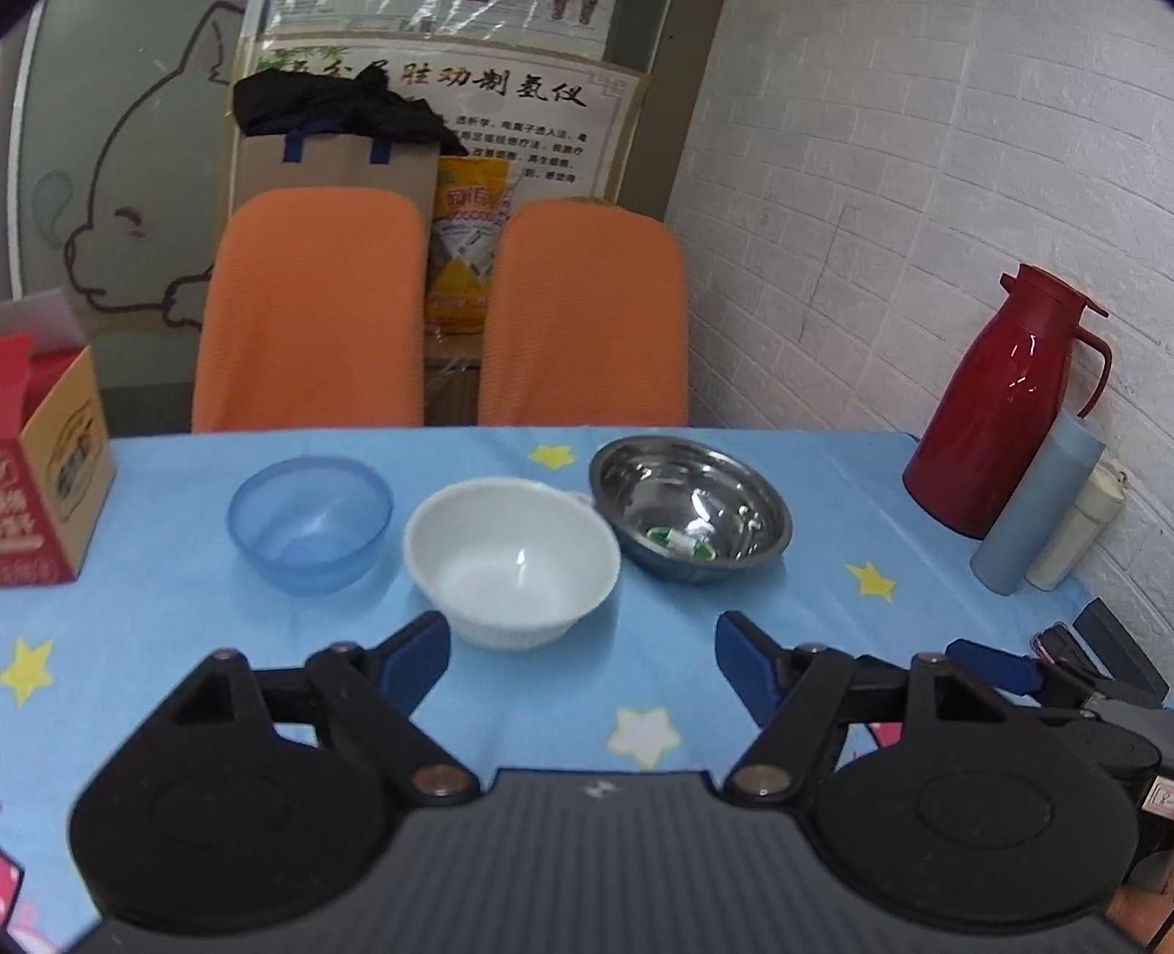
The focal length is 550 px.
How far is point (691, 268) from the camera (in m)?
1.170
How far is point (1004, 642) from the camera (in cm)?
36.3
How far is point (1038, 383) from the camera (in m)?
0.413
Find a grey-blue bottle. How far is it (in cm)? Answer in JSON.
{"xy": [1034, 505], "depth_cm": 37.9}
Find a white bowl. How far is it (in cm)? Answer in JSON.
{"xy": [512, 560], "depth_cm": 32.8}
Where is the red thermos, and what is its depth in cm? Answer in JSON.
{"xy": [1001, 401], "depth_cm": 44.1}
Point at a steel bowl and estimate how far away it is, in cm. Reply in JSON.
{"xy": [690, 508], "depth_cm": 39.7}
